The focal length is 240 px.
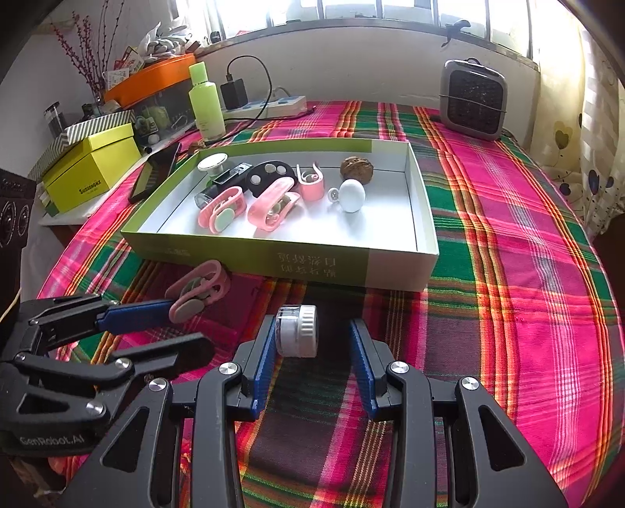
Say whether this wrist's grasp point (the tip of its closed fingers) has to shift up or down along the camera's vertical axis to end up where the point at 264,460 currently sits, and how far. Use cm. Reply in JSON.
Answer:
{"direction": "down", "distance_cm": 6.2}

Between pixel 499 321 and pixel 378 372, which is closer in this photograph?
pixel 378 372

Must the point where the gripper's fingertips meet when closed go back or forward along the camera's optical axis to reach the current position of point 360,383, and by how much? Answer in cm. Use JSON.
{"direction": "back", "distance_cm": 4.2}

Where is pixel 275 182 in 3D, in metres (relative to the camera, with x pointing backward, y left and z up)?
(-0.187, 0.028, 0.065)

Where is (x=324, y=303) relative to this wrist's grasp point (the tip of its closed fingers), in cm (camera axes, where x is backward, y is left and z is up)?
(-1.3, -0.7, 1.2)

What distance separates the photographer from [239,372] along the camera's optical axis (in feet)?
0.250

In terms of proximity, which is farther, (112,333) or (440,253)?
(440,253)

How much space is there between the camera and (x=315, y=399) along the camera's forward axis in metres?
0.108

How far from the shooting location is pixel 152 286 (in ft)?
0.550

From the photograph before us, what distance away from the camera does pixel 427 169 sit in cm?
22.7

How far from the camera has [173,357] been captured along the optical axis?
0.091 metres

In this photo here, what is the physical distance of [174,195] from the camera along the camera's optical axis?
22.4 cm

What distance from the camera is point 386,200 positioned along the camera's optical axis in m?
0.195

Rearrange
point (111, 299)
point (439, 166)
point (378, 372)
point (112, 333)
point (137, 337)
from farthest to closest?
point (439, 166), point (111, 299), point (137, 337), point (112, 333), point (378, 372)

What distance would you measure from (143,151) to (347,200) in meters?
0.579

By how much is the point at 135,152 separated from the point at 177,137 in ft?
0.368

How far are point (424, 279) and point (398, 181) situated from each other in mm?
125

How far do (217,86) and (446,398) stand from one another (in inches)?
31.28

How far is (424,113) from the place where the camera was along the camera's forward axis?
1.224ft

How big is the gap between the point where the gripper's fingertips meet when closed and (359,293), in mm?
36

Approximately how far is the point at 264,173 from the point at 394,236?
128mm

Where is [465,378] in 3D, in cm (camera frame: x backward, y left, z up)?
(-6.6, -5.5, -4.2)

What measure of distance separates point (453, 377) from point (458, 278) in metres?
0.067

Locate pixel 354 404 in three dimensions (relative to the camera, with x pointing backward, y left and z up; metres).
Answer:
(-0.104, -0.022, -0.071)

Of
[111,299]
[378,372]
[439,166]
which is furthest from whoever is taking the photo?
[439,166]

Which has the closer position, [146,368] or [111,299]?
[146,368]

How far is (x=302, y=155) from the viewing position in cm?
23.3
